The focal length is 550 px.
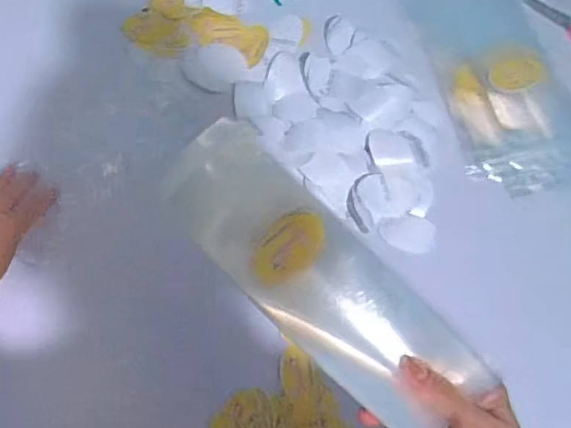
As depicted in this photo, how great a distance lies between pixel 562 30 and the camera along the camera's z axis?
73.3 centimetres

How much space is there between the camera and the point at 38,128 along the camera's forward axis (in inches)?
22.37

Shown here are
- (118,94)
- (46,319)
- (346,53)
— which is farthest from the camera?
(346,53)

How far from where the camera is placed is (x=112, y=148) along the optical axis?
0.56m

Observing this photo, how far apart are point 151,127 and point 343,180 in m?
0.22

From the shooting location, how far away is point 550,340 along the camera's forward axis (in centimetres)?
75.0

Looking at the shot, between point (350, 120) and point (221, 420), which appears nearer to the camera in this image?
point (221, 420)

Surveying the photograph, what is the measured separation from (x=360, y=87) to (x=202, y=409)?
38.7 cm

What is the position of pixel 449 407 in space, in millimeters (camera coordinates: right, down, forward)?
(106, 131, 423)

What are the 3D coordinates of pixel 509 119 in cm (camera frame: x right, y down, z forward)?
(23.9, -10.8, 67.3)

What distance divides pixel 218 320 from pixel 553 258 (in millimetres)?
398

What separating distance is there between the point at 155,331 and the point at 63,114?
0.846ft

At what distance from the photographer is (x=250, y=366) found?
1.873ft

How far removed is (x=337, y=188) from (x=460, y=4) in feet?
0.96

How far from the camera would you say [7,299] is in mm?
516

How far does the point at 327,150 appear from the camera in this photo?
0.63 metres

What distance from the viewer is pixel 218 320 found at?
565 mm

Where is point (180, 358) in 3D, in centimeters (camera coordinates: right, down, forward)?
(-10.8, 14.4, 55.3)

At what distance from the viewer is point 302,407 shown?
577mm

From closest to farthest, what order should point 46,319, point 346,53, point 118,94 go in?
1. point 46,319
2. point 118,94
3. point 346,53

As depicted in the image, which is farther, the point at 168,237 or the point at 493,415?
the point at 168,237

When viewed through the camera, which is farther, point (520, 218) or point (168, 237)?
point (520, 218)

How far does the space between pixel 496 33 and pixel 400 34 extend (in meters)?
0.12
